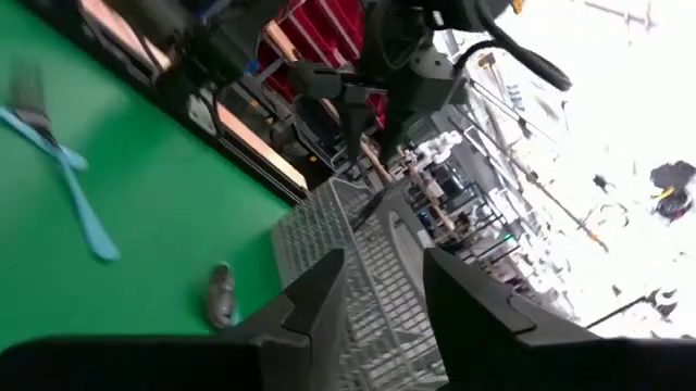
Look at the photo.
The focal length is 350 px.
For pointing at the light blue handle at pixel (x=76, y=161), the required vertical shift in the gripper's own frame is down.
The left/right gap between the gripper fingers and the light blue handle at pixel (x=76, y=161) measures 26.4 cm left.
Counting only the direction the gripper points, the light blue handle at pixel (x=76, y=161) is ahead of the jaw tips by 21.7 cm.
